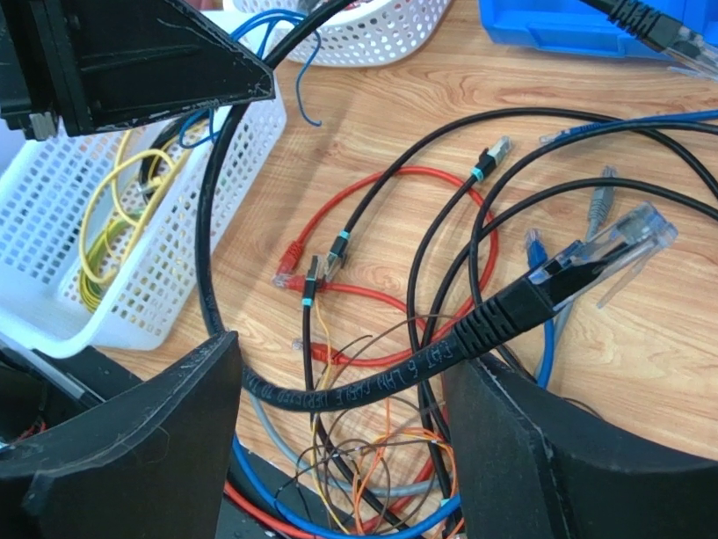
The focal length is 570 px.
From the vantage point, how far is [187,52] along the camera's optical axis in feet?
0.738

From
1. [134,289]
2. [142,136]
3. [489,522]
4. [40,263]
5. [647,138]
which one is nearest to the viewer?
[489,522]

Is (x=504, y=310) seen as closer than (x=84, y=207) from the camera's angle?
Yes

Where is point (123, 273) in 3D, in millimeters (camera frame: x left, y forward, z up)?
(181, 428, -3)

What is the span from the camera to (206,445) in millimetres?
111

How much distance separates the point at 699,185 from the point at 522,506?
384 millimetres

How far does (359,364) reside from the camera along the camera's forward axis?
42.7 centimetres

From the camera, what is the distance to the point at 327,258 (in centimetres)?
47.4

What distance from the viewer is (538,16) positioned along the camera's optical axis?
0.451 m

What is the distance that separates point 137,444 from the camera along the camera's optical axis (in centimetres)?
7.7

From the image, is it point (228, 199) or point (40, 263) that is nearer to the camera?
point (228, 199)

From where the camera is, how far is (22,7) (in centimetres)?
18.9

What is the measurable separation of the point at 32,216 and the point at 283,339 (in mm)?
334

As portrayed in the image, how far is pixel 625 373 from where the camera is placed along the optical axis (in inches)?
13.93

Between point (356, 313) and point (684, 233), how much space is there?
0.777 feet

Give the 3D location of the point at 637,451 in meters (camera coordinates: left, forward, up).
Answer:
(-0.036, 0.073, -0.023)

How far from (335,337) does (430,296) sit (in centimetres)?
8.2

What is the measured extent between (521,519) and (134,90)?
209 mm

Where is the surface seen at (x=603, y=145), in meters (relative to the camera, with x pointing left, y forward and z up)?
(-0.184, 0.433, 0.093)

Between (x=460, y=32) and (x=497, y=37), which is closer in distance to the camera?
(x=497, y=37)

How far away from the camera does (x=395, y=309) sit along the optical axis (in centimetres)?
44.1

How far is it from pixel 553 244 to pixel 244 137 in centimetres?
29.0

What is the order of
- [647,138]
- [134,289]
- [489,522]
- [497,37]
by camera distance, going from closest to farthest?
[489,522]
[647,138]
[134,289]
[497,37]
